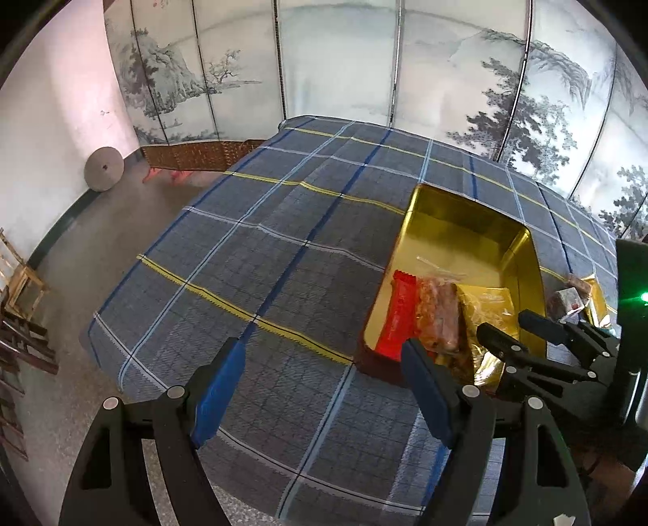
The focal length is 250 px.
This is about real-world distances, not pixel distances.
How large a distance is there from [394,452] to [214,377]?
161mm

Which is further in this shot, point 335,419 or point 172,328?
point 172,328

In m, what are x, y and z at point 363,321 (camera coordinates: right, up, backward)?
(0.038, -0.043, -0.229)

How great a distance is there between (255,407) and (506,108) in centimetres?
113.5

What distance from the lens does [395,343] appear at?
19.9 centimetres

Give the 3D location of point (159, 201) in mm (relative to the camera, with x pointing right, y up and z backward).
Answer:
(-1174, 528, -1460)

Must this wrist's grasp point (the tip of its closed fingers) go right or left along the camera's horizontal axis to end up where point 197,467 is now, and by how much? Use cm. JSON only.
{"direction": "left", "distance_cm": 3.2}

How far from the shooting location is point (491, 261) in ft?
0.891

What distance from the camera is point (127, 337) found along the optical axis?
0.212 m

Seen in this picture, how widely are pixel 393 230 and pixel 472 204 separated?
0.112 m

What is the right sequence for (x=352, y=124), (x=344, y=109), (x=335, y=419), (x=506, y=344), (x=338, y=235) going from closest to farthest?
(x=506, y=344)
(x=335, y=419)
(x=338, y=235)
(x=352, y=124)
(x=344, y=109)

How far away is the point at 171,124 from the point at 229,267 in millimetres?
1630

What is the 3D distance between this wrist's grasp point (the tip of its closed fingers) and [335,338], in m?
0.092

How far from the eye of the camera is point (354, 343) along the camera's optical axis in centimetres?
21.6

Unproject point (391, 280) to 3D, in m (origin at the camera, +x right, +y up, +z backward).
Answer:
(0.071, -0.006, -0.254)

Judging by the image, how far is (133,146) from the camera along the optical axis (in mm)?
1886

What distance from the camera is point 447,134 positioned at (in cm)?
82.2

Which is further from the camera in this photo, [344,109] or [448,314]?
[344,109]

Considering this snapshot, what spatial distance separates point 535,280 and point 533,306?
0.032 m

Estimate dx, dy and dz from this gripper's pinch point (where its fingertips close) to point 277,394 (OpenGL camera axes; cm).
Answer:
(-3.8, -6.4, -5.8)

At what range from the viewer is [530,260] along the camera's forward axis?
0.226 meters

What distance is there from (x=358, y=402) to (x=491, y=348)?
0.113 m

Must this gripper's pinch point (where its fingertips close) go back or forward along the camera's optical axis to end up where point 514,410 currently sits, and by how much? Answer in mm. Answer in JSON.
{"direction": "back", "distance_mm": 73}

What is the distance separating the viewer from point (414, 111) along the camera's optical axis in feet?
2.683

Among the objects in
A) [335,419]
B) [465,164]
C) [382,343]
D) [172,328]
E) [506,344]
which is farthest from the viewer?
[465,164]

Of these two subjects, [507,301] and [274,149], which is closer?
[507,301]

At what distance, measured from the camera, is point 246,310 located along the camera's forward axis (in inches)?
9.31
